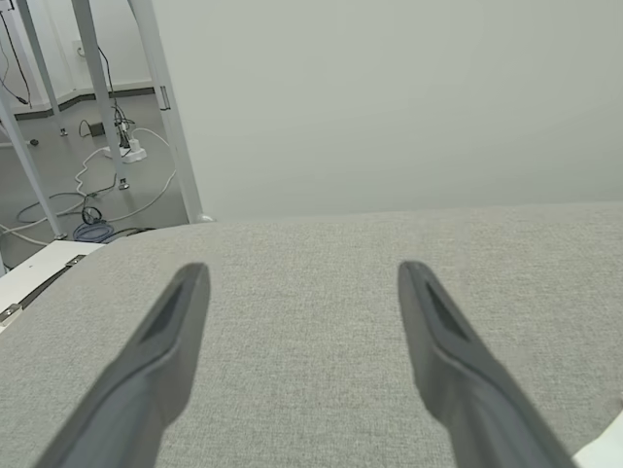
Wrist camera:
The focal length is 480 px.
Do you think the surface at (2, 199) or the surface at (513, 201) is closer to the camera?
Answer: the surface at (513, 201)
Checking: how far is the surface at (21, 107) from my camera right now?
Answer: 2596 mm
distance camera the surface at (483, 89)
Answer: 642 mm
